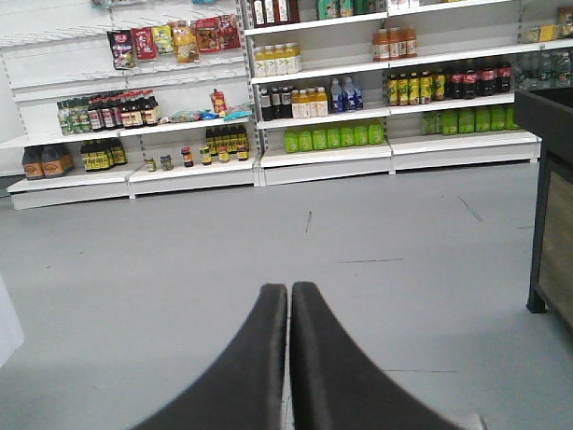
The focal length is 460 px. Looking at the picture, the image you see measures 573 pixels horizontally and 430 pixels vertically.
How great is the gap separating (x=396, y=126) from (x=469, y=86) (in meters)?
0.559

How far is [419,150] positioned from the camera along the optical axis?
3.042m

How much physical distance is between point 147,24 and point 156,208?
4.329 feet

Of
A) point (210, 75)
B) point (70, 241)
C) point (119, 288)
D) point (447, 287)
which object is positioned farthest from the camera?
point (210, 75)

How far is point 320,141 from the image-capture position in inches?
129.88

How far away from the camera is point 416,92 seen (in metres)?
2.992

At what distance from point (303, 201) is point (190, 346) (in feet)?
4.524

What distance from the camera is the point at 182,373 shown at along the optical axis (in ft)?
5.056

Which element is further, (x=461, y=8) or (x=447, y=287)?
(x=461, y=8)

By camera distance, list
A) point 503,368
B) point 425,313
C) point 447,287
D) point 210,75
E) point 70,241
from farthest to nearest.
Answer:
point 210,75 > point 70,241 > point 447,287 > point 425,313 > point 503,368

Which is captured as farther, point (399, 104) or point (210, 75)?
point (210, 75)

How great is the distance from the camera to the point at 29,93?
11.359 feet

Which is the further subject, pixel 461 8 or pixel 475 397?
pixel 461 8

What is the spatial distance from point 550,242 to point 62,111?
3165mm

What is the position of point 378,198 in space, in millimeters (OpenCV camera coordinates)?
(547, -100, 2756)

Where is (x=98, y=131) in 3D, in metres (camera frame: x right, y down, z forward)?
(-1.358, -0.608, 3.342)

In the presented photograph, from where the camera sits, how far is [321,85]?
3269 millimetres

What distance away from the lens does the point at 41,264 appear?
246.6 cm

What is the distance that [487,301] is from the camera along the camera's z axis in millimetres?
1733

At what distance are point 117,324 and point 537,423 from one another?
1465 millimetres

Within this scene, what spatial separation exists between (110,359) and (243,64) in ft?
7.640

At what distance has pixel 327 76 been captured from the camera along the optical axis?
324.5cm

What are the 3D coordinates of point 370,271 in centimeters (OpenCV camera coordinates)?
(36.4, 24.6, 200.7)
